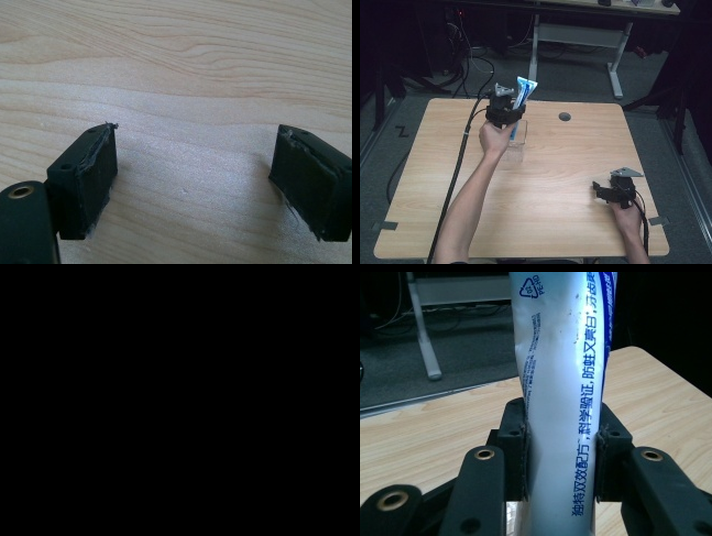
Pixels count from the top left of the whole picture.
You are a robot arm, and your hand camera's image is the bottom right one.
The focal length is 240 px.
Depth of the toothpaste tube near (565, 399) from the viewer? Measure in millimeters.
77 millimeters
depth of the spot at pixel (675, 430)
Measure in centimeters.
37.5 centimeters
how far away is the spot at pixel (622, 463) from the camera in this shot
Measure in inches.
3.1 inches
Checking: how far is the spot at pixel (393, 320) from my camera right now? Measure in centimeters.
160.5 centimeters
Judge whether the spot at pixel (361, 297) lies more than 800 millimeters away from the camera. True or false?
True
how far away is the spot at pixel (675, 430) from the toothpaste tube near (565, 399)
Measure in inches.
14.4 inches
